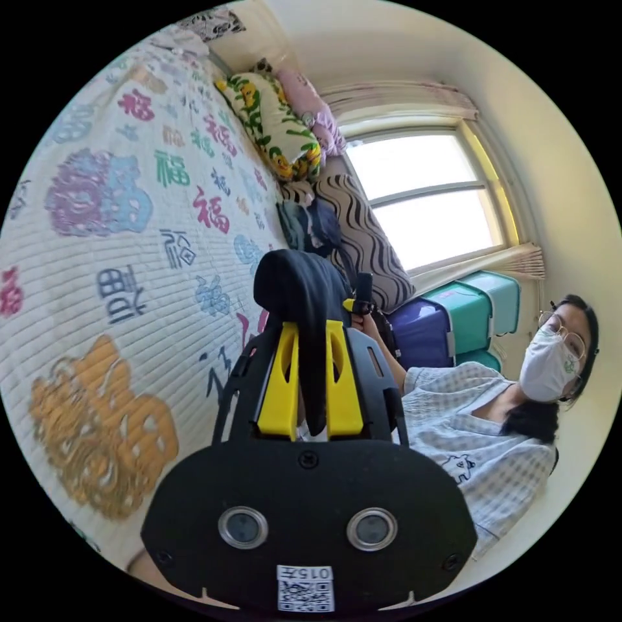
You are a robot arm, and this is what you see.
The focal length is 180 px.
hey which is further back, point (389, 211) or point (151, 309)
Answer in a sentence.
The more distant is point (389, 211).
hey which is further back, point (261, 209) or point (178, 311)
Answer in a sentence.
The more distant is point (261, 209).
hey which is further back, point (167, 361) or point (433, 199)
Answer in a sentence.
The more distant is point (433, 199).
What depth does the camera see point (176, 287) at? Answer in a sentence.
I'd say 30.9 centimeters.
